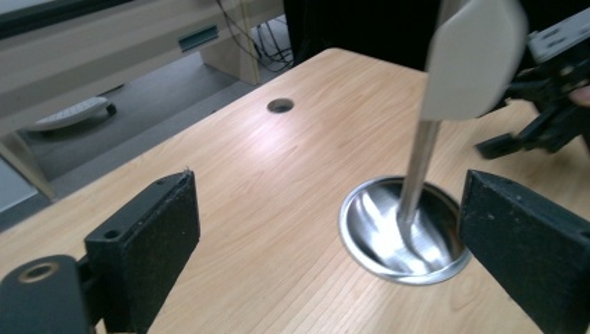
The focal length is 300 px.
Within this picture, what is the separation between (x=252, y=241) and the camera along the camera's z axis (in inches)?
13.68

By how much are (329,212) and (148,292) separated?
0.308 metres

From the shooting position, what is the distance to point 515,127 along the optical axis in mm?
442

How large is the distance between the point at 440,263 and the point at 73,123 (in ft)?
6.245

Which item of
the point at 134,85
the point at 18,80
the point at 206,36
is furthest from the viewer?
the point at 134,85

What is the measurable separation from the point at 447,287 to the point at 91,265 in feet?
1.022

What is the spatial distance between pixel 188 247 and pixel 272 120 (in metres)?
0.442

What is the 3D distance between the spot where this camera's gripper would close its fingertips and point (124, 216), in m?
0.066

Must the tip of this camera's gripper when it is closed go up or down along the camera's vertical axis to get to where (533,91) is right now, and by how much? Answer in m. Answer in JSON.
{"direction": "up", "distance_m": 0.092}

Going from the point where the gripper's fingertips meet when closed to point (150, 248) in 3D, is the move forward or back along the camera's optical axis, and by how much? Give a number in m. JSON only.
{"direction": "back", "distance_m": 0.043}

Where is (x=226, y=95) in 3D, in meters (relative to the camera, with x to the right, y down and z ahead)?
(-0.403, -0.425, 1.798)

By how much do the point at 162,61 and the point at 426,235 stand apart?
143.8 centimetres

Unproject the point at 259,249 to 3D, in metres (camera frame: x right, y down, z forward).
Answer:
(-0.038, 0.094, 0.339)

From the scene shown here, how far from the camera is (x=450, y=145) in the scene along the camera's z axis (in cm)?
42.9

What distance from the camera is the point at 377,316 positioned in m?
0.275

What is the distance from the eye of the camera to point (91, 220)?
1.292 ft

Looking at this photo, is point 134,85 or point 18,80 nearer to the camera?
point 18,80

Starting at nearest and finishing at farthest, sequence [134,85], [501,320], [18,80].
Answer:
[501,320]
[18,80]
[134,85]

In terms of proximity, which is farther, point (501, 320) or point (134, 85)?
point (134, 85)

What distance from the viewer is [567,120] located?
0.292m

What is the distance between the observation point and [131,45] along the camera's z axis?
128.0 cm

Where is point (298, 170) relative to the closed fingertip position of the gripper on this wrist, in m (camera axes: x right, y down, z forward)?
(-0.004, -0.001, 0.311)

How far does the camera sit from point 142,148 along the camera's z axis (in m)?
1.502

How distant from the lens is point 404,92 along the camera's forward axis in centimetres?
53.9

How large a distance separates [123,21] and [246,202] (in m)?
1.223

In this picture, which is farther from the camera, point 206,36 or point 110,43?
point 206,36

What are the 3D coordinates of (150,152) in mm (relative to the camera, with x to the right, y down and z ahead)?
(-231, -23, 487)
